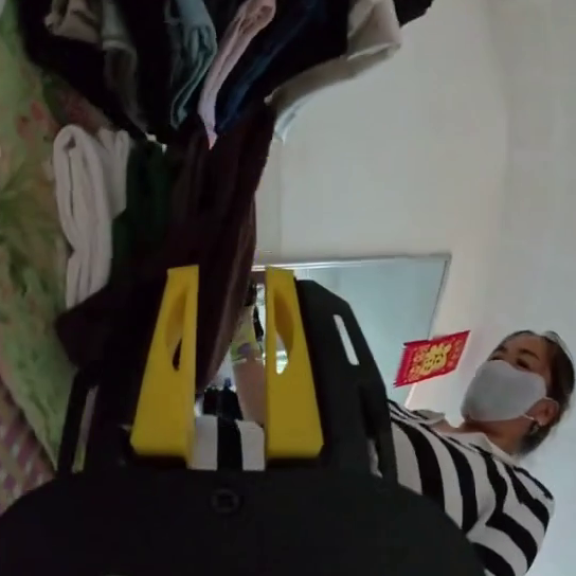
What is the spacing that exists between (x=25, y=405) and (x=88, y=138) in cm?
27.7

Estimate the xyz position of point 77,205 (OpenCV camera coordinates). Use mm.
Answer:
(-207, -80, 240)

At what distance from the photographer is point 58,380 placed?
0.763 ft

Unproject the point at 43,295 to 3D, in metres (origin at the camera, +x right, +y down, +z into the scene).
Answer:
(-0.221, 0.011, 0.213)

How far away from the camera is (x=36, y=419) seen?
21.0 centimetres

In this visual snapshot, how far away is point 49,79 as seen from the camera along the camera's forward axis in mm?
191

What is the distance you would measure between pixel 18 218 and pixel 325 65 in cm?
39.4

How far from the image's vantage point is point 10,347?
18.1 centimetres

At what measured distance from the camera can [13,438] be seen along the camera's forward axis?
0.627ft

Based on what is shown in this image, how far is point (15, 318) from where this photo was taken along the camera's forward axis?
18.4cm

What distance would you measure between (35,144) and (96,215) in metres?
0.10

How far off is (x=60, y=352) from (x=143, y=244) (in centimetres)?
14.2

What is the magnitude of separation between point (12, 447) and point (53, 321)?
143mm

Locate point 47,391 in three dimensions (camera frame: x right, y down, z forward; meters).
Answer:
(-0.228, 0.106, 0.218)

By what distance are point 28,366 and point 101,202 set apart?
17.3cm

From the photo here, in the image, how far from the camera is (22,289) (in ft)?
0.62

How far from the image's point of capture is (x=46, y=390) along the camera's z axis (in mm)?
217

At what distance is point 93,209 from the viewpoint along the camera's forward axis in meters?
0.24
